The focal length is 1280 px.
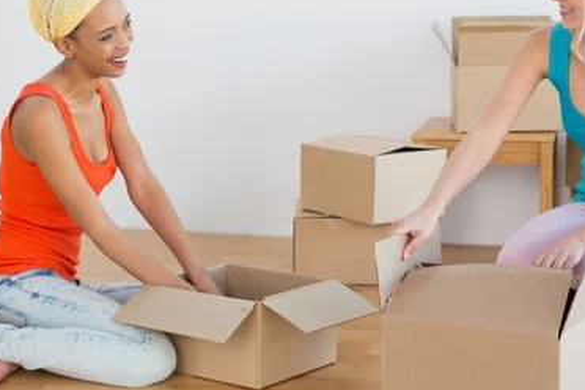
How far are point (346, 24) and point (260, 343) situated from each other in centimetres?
158

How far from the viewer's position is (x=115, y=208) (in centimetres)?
409

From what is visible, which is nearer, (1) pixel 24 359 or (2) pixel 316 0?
(1) pixel 24 359

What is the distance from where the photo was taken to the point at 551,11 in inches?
146

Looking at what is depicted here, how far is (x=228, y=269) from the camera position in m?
2.86

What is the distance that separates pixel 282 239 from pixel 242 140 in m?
0.33

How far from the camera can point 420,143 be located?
11.6 ft

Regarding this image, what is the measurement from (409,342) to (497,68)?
55.1 inches

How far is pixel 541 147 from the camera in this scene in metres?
3.46

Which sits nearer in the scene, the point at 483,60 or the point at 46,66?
the point at 483,60

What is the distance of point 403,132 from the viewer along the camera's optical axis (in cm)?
386

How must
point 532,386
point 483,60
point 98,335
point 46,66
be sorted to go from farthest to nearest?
point 46,66, point 483,60, point 98,335, point 532,386

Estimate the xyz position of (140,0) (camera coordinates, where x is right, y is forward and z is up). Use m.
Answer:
(-0.47, 3.96, 0.60)

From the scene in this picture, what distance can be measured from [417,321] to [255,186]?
183 cm

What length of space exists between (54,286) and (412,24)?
1.59 meters

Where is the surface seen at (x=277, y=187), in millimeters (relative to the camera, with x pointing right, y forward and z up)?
(-46, 3978, 22)

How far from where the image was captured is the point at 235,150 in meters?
3.98

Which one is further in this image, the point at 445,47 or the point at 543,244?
the point at 445,47

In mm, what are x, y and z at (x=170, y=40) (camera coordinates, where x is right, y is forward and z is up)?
(-379, 3961, 481)

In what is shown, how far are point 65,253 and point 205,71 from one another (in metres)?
1.33

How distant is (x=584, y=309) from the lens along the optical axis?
7.19 feet

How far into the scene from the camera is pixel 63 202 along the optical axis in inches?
101

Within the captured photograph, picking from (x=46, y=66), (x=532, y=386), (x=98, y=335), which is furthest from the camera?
(x=46, y=66)
